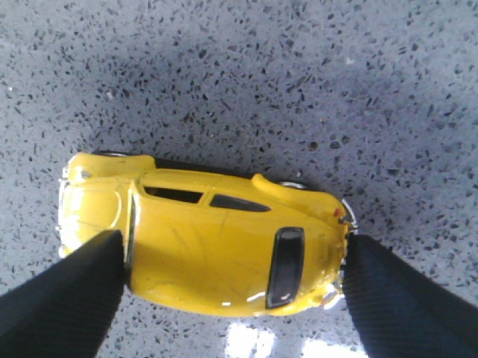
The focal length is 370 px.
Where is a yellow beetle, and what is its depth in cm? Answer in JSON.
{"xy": [219, 242], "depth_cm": 10.4}
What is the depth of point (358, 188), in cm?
13.6
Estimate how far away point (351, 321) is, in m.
0.142
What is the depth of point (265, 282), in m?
0.104
